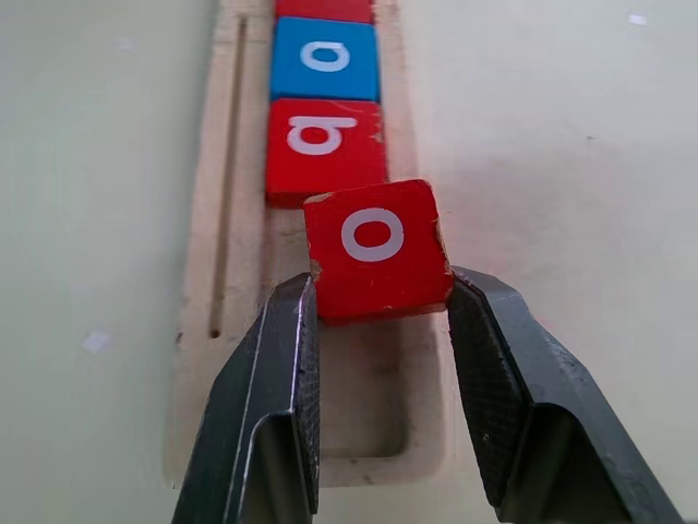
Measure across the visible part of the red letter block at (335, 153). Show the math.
Actual span ≈ 3.3 cm
Endpoints: (267, 153), (384, 153)
Apparent span = 384 - 267 = 117 px
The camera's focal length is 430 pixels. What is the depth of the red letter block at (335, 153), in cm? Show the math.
Depth = focal length · actual span / apparent span = 430 · 3.3 / 117 = 12.1 cm
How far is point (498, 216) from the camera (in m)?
0.13
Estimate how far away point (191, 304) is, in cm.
11.2
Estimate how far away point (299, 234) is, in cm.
11.9
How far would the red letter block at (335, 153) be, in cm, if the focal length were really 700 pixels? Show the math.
Depth = focal length · actual span / apparent span = 700 · 3.3 / 117 = 19.7 cm
